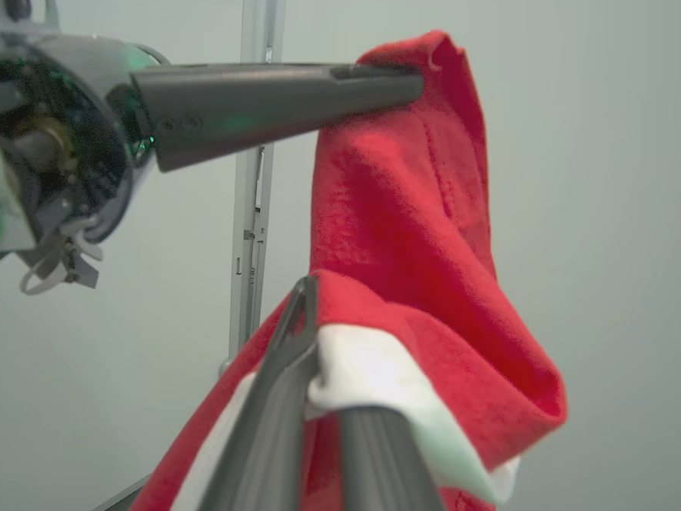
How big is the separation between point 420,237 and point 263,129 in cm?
6.4

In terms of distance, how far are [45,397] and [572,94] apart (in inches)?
32.24

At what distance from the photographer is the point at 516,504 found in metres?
0.61

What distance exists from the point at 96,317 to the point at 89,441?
211 millimetres

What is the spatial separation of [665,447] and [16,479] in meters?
0.88

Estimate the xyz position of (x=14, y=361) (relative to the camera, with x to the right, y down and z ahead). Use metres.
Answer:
(-0.417, 0.136, 0.433)

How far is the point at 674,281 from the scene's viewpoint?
485mm

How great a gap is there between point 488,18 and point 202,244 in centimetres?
55.7

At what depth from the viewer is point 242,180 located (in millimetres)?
701

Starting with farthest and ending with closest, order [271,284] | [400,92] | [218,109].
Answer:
[271,284] > [400,92] > [218,109]

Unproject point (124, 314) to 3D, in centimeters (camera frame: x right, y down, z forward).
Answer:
(-33.6, 9.3, 55.1)

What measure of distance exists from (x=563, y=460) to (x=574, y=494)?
54 mm

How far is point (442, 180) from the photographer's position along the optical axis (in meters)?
0.15

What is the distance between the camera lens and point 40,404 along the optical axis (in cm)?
47.2

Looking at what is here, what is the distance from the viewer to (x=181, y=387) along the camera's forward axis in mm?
685

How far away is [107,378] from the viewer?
0.55 metres

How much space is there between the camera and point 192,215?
61.3cm

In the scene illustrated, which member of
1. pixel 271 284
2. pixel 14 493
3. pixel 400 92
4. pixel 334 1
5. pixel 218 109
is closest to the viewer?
pixel 218 109

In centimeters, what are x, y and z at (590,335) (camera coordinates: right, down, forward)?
(34.4, 11.0, 53.8)

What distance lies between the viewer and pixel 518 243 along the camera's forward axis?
0.56 metres

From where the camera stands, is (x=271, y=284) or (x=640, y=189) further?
(x=271, y=284)

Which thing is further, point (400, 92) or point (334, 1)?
point (334, 1)

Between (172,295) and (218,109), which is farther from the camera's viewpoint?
(172,295)
